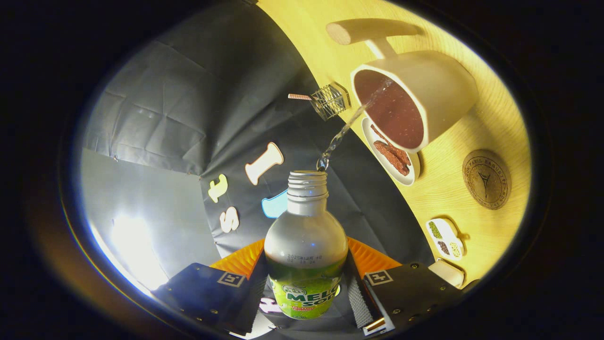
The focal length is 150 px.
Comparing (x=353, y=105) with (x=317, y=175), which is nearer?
(x=317, y=175)

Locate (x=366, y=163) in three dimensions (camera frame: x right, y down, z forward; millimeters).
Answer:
(236, -59, 579)

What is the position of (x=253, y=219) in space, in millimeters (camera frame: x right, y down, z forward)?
(-294, 278, 794)

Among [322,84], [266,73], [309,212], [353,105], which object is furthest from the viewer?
[266,73]

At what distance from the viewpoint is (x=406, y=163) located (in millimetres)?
246

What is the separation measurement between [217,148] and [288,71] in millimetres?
752

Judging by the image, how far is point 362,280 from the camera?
0.06 meters

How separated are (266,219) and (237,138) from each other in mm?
626

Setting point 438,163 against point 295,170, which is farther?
point 295,170

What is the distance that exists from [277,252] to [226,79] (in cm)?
90.0

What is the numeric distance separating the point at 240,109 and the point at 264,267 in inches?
36.41

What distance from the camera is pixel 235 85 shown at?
0.63m

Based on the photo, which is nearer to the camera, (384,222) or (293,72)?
(384,222)

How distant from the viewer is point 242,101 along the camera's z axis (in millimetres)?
724

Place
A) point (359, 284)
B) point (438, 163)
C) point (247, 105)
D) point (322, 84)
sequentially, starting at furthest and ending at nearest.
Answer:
point (247, 105) > point (322, 84) > point (438, 163) > point (359, 284)

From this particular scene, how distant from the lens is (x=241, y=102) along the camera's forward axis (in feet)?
2.40

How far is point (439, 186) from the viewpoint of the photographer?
7.10 inches

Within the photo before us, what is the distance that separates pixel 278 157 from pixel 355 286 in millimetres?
770

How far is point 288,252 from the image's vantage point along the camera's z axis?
0.285 ft

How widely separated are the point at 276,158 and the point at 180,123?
2.416ft

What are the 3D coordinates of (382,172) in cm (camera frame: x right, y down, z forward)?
(28.9, -1.7, 54.2)

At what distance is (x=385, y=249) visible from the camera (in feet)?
1.55

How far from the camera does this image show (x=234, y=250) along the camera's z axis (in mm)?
839
